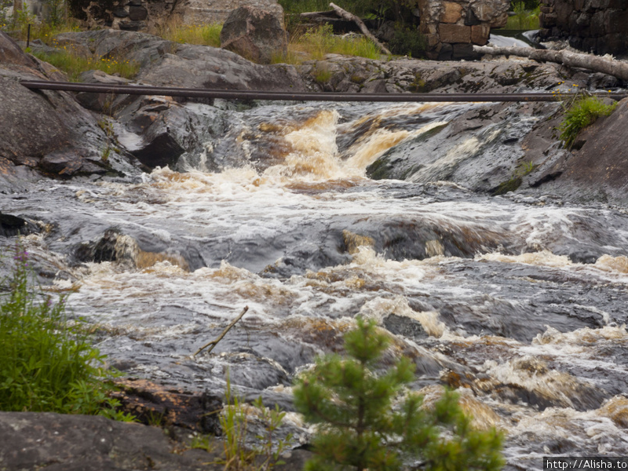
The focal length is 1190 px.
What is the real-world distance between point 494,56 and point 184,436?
100 feet

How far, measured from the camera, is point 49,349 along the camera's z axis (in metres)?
4.39

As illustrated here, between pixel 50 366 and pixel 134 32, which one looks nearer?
pixel 50 366

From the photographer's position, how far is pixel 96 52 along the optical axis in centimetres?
2586

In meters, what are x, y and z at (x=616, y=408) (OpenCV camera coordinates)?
(1.54, 0.88, 6.07)

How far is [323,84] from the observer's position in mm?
26937

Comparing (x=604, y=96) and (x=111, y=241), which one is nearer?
(x=111, y=241)

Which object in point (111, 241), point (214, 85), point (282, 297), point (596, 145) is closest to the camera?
point (282, 297)

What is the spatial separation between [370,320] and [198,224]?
9.79 metres

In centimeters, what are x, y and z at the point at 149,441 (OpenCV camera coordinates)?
(-53, 67, 386)

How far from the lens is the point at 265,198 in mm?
15890

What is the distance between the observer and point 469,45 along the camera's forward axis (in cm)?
3683

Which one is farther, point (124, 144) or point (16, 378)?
point (124, 144)

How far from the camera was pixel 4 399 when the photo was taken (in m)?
4.16

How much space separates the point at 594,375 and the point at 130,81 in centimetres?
1726

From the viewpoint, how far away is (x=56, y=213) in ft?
42.0

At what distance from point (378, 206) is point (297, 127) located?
782 centimetres

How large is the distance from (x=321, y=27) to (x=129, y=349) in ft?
89.2

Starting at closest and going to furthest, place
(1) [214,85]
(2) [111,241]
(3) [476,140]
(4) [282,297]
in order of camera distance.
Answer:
(4) [282,297] → (2) [111,241] → (3) [476,140] → (1) [214,85]

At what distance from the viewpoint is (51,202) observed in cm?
1403

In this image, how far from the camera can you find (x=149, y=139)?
19.5 metres

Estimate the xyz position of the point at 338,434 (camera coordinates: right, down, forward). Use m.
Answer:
(0.06, 0.51, 3.07)

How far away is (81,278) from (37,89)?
864 cm
